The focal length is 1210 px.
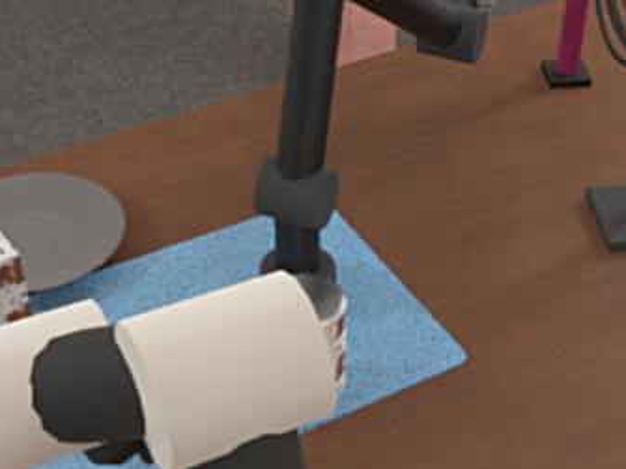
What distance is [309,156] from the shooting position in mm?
1115

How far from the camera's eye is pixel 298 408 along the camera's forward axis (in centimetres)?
64.4

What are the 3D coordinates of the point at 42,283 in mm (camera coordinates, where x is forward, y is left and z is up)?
(1226, 268, -49)

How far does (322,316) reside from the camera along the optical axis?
1043 millimetres

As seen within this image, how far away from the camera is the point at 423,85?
5.030ft

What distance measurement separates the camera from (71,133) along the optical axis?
291.5 centimetres

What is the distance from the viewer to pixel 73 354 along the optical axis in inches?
27.04

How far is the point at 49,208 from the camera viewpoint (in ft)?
4.367

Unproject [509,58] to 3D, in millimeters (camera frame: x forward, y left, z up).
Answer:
(1583, -259, 231)

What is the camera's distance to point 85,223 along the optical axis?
1.311 m

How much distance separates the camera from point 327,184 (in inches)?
44.46
